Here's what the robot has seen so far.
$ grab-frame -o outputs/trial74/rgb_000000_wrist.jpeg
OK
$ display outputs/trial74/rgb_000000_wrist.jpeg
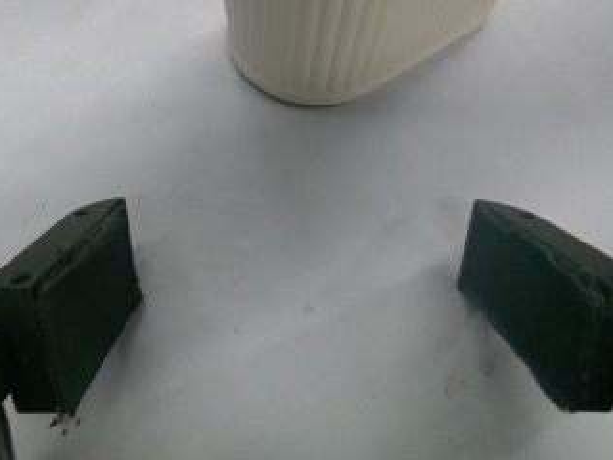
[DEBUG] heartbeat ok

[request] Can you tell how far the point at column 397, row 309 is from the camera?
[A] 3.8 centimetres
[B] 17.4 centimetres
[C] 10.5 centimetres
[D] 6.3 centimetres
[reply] [C] 10.5 centimetres
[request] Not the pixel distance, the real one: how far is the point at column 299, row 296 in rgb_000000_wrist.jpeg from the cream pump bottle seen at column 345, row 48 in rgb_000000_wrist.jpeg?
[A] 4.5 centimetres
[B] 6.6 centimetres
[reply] [B] 6.6 centimetres
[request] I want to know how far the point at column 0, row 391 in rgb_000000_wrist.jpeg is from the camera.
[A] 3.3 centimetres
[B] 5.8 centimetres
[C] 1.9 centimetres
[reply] [B] 5.8 centimetres
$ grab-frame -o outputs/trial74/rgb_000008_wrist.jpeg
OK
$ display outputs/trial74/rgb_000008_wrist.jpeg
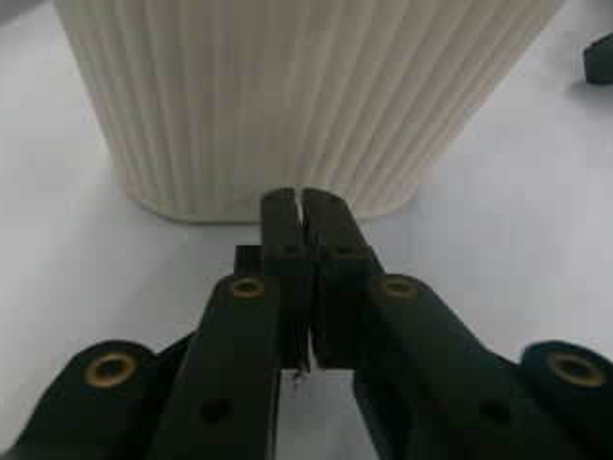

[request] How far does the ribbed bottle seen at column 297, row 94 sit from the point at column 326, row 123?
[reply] 1.0 centimetres
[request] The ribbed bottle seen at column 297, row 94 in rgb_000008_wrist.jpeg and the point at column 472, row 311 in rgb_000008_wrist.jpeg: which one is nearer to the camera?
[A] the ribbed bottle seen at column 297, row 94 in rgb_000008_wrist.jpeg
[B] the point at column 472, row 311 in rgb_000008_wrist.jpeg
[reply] [A] the ribbed bottle seen at column 297, row 94 in rgb_000008_wrist.jpeg
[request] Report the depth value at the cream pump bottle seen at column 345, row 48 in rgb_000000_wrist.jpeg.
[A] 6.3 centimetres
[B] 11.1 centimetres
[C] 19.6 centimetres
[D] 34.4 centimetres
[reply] [B] 11.1 centimetres
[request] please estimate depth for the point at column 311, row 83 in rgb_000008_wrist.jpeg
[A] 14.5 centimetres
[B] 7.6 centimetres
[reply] [B] 7.6 centimetres
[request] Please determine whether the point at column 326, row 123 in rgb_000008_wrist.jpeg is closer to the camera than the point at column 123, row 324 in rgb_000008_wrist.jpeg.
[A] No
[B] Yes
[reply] [B] Yes
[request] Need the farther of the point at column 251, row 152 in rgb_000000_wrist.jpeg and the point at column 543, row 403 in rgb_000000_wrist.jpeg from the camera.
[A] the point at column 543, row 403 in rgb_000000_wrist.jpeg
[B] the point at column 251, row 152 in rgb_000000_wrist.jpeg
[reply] [B] the point at column 251, row 152 in rgb_000000_wrist.jpeg
